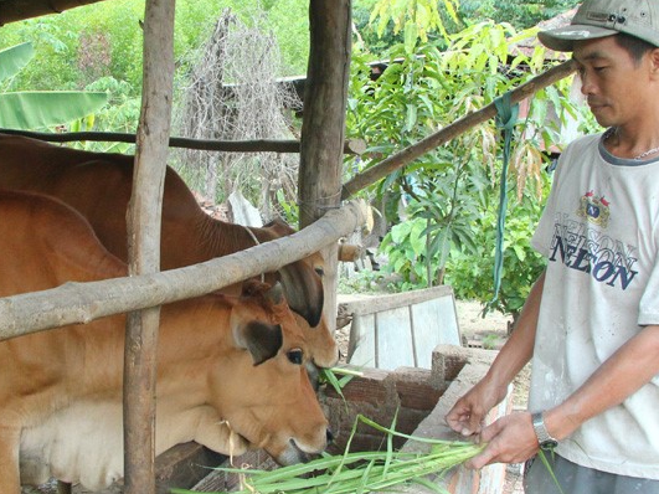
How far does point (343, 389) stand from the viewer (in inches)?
146

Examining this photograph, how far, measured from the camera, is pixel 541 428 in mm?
2122

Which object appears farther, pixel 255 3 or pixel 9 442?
pixel 255 3

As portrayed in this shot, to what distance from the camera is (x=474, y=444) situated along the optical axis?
2.35m

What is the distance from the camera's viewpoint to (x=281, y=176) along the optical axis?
42.0ft

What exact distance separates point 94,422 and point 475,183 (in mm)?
4030

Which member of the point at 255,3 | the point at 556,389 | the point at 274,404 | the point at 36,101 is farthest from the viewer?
the point at 255,3

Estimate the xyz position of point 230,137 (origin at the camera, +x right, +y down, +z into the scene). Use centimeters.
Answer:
(-158, -175, 1360)

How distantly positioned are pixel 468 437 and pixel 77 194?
227 cm

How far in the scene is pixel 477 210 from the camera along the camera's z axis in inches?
253

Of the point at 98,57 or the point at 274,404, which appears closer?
the point at 274,404

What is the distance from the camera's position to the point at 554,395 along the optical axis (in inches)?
92.2

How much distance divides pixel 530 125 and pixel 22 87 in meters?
16.6

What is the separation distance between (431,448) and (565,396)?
426mm

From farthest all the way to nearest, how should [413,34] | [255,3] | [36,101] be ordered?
[255,3] → [36,101] → [413,34]

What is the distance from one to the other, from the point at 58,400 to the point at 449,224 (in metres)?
4.12

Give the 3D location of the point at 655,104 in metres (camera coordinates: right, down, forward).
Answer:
(0.80, -0.35, 2.10)

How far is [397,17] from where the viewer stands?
19.3 ft

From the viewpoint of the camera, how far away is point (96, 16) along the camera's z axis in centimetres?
2220

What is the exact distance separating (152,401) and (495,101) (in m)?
2.60

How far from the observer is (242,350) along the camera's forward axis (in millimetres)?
2814

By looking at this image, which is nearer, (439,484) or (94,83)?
(439,484)

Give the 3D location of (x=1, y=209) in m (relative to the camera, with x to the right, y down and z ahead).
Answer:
(-1.07, -0.12, 2.77)
